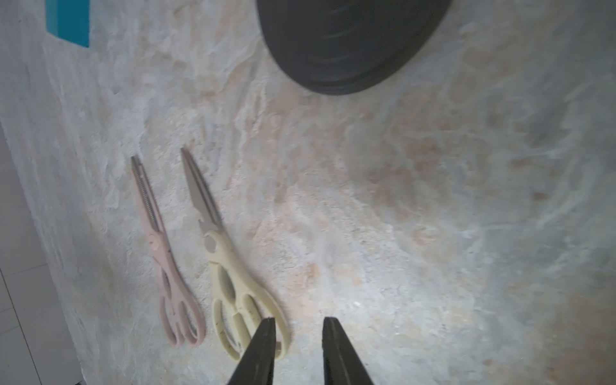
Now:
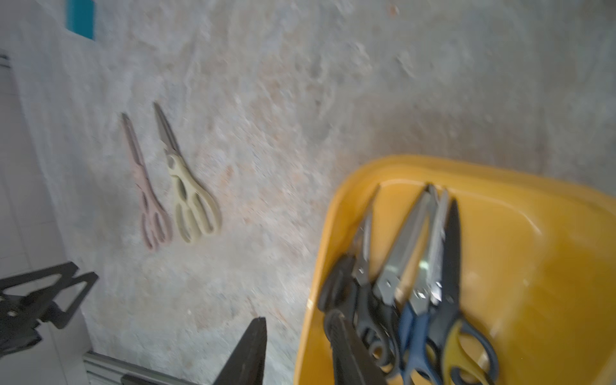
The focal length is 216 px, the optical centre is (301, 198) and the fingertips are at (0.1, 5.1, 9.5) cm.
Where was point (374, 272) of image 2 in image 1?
out of view
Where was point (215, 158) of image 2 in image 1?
[286, 247]
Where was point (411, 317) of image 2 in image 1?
out of view
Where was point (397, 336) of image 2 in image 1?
out of view
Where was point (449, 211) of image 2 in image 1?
out of view
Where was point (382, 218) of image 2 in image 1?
out of view
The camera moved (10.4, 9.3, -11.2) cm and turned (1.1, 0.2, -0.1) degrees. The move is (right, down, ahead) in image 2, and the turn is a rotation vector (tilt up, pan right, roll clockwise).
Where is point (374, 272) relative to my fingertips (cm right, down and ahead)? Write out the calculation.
Match in image 1: out of view, so can't triangulate
Depth ≈ 20.9 cm
Right of the camera ≈ 7.1 cm
Down from the camera ≈ 6.7 cm
From the fingertips = (right, down, depth) - fingertips = (7.1, 6.7, 20.9) - (0.1, 5.1, 9.5) = (7.0, 1.6, 11.4) cm
Between the fingers? no
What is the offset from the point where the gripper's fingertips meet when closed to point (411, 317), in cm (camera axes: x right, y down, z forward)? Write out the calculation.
Match in image 1: out of view, so can't triangulate
Depth ≈ 18.9 cm
Right of the camera ≈ 9.6 cm
Down from the camera ≈ 9.8 cm
From the fingertips = (right, down, depth) - fingertips = (9.6, 9.8, 18.9) - (0.1, 5.1, 9.5) = (9.5, 4.7, 9.4) cm
Between the fingers? no
